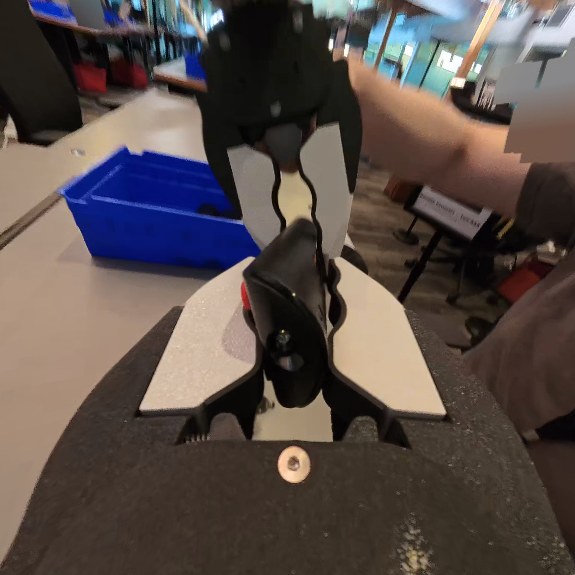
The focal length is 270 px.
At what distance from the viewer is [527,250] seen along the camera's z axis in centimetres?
188.8

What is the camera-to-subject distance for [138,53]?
4.460m

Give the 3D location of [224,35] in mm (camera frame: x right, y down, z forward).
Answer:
(-33, -137, 140)

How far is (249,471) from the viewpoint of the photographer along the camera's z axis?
0.164ft

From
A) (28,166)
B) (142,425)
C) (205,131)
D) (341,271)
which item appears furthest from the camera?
(28,166)

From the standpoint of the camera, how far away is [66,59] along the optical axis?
307.2 cm

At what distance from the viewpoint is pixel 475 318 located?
1.686 metres

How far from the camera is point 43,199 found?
48.3cm

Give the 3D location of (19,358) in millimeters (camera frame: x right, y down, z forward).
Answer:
(-266, 69, 282)

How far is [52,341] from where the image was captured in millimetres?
301

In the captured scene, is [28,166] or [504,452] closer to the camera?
[504,452]

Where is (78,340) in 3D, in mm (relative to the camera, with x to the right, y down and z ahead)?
(-230, 56, 309)

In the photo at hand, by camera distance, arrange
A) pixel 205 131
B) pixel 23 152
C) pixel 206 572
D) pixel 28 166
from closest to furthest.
pixel 206 572 < pixel 205 131 < pixel 28 166 < pixel 23 152

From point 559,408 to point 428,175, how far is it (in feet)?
0.980

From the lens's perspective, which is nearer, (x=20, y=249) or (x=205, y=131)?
(x=205, y=131)

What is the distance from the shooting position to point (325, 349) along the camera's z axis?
7.5 centimetres

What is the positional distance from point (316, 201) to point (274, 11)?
0.099 m

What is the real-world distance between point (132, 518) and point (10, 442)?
28.8 centimetres

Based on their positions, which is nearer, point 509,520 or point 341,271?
point 509,520

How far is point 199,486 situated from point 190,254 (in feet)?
1.309

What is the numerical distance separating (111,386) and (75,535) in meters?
0.031

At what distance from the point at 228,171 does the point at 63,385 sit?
26.7cm

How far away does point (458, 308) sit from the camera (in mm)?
1787
